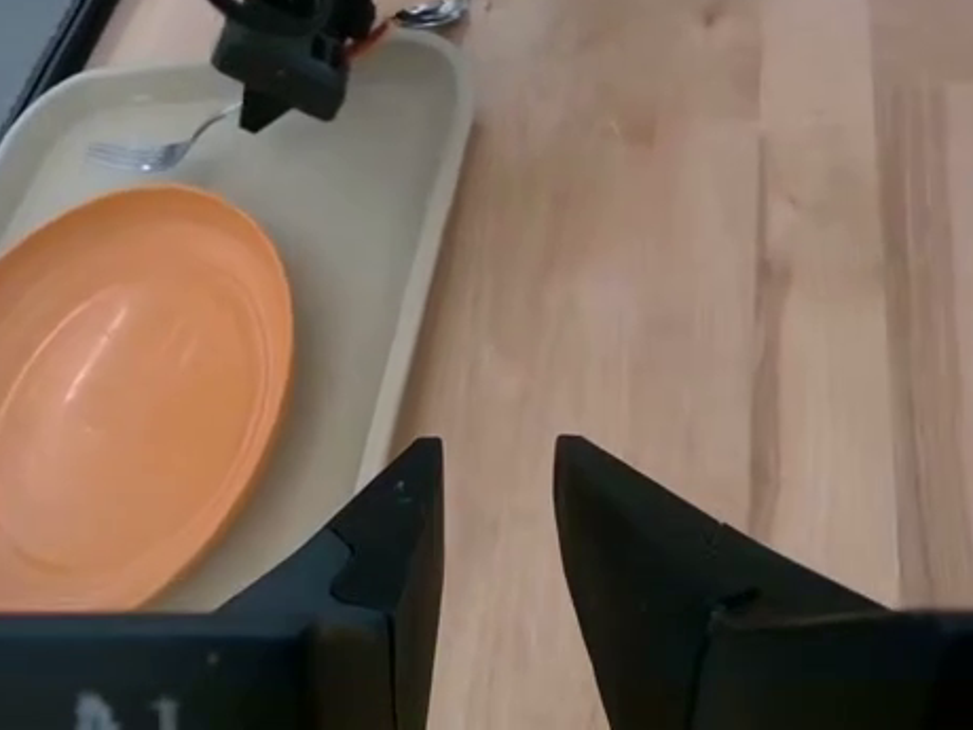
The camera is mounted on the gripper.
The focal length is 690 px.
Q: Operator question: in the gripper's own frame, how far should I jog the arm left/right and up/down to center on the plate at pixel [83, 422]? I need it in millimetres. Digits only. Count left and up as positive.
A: (205, -108)
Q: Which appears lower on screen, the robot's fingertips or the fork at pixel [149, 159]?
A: the robot's fingertips
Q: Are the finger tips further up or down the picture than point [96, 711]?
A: up
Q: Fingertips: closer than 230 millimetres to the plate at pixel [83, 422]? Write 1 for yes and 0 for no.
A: 0
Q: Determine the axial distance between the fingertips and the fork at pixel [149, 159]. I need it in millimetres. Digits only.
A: 378
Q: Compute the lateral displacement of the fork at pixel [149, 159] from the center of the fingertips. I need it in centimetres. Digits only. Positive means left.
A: 20.4
